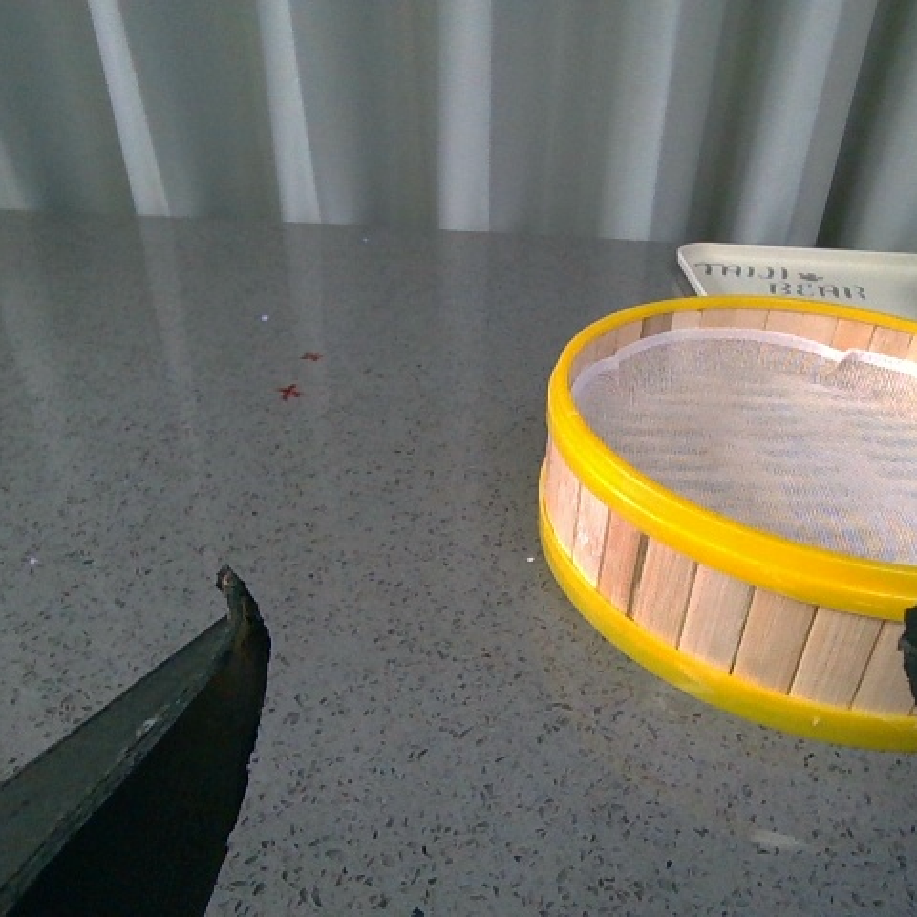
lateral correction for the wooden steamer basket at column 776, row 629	right
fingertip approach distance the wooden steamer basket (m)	0.09
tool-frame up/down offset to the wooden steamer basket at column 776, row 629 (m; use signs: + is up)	-0.08
